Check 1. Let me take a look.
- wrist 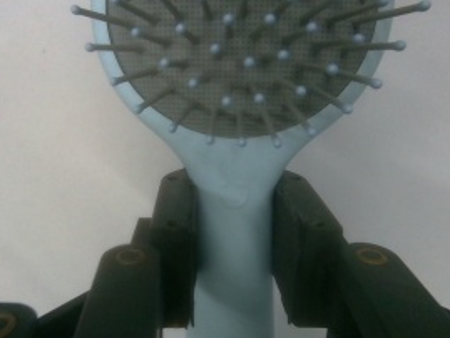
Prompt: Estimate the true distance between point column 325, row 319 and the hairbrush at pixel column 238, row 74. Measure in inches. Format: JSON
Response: {"estimate_in": 2.2}

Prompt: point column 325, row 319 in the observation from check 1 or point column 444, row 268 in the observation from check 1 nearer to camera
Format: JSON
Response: {"estimate": "point column 325, row 319 in the observation from check 1"}

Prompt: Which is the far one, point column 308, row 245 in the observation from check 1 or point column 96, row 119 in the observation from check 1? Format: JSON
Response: {"estimate": "point column 96, row 119 in the observation from check 1"}

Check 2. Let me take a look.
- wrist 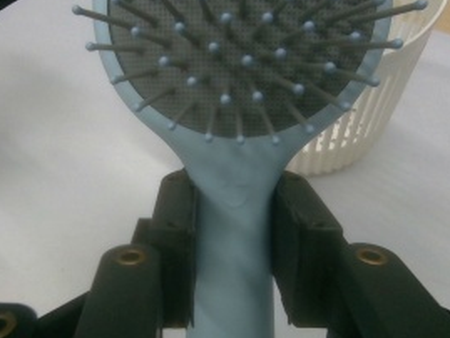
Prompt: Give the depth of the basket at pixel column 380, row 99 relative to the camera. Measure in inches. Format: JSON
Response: {"estimate_in": 8.3}

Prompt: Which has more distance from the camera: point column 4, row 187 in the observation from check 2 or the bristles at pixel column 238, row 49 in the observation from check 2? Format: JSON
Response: {"estimate": "point column 4, row 187 in the observation from check 2"}

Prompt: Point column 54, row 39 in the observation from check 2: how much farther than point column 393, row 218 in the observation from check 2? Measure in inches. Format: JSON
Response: {"estimate_in": 5.9}

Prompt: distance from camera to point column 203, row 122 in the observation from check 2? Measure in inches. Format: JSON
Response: {"estimate_in": 3.4}

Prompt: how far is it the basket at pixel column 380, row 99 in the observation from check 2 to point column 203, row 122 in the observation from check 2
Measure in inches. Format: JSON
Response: {"estimate_in": 6.2}

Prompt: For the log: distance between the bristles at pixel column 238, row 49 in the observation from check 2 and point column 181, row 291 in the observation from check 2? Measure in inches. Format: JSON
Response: {"estimate_in": 2.2}

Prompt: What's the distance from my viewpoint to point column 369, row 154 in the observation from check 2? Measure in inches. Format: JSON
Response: {"estimate_in": 10.7}

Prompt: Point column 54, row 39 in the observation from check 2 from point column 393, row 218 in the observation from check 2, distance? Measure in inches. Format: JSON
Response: {"estimate_in": 14.8}

